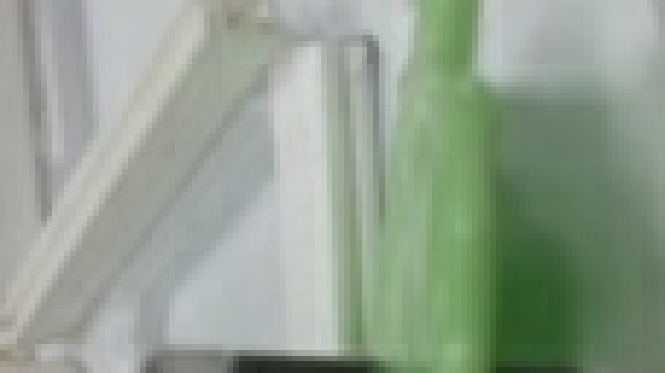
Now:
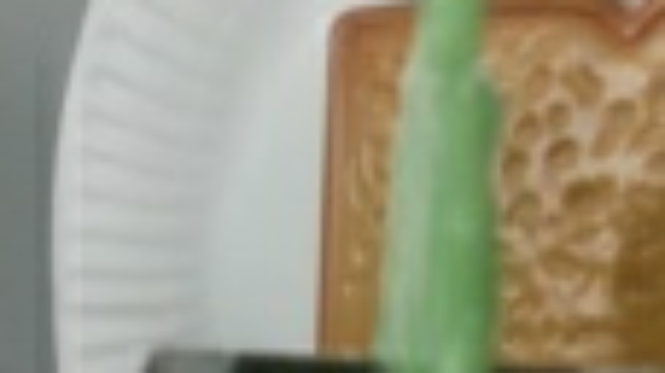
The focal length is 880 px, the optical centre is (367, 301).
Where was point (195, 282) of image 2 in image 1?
out of view
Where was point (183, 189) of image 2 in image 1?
out of view
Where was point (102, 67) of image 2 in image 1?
out of view
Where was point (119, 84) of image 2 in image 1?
out of view
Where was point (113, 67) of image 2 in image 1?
out of view
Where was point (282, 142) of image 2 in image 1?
out of view
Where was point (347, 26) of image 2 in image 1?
out of view
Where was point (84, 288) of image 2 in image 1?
out of view
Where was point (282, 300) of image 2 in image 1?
out of view
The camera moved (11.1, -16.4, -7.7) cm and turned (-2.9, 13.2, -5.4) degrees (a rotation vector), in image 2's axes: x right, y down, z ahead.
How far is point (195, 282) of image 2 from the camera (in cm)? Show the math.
In image 1: out of view, so can't triangulate
Estimated depth ≈ 19.7 cm
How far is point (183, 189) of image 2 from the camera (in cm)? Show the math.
In image 1: out of view, so can't triangulate
Estimated depth ≈ 19.3 cm
